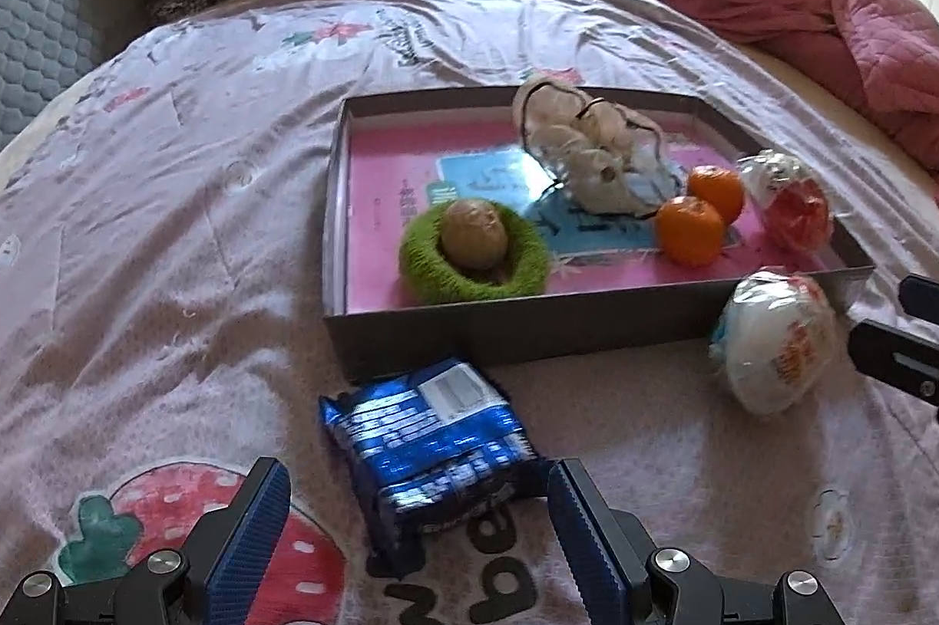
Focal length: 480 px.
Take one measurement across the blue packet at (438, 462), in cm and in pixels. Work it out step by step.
Actual span ≈ 5.4 cm
Endpoints: (410, 373), (458, 524)
Apparent span = √((458 − 410)² + (524 − 373)²) = 158 px
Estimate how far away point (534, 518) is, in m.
0.148
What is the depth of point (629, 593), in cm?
6.8
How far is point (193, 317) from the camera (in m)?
0.214
